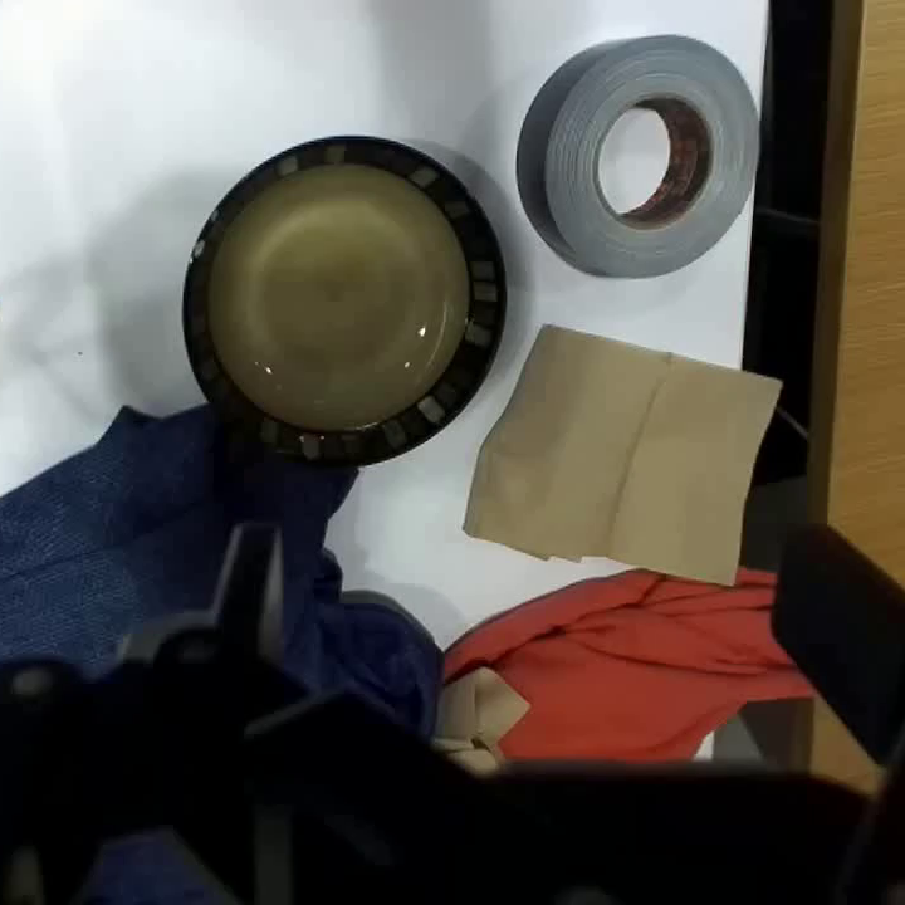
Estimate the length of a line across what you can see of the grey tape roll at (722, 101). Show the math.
Physical size ≈ 15.7 cm
Opposite edges: (517, 156), (758, 156)
Apparent size = 758 - 517 = 241 px
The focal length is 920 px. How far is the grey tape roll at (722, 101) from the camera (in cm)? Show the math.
Depth = focal length * physical size / apparent size = 920 * 15.7 / 241 = 59.9 cm
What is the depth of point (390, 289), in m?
0.609
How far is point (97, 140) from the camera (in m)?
0.539
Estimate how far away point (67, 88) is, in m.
0.525
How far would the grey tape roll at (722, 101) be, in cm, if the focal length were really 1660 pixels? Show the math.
Depth = focal length * physical size / apparent size = 1660 * 15.7 / 241 = 108.1 cm
